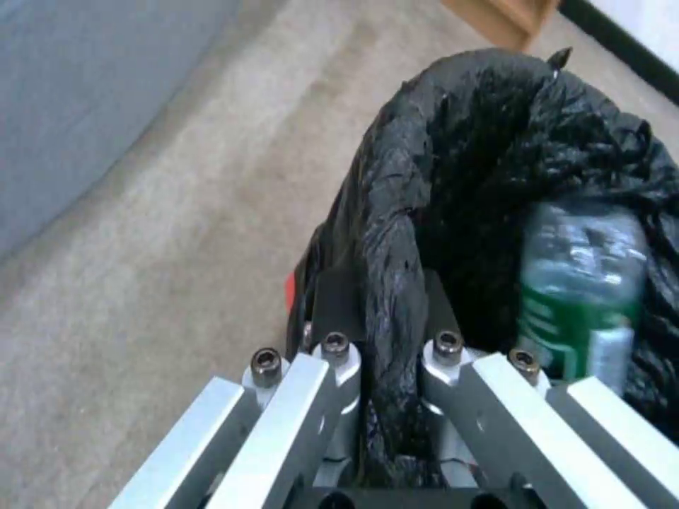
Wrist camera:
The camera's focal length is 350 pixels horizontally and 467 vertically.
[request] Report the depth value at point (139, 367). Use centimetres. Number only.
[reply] 33.1
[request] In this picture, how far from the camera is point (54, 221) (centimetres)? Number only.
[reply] 35.4
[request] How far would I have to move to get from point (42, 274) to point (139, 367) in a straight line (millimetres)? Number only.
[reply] 118
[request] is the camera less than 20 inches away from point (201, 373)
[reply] Yes.
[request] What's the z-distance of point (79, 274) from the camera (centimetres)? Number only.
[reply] 34.5
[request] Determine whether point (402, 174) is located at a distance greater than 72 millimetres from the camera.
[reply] Yes.
